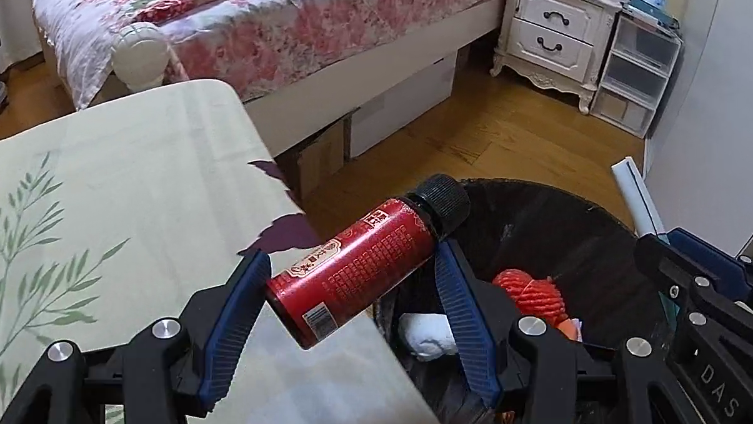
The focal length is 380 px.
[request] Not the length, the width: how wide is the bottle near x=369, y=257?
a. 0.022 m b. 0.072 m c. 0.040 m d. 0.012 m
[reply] a.
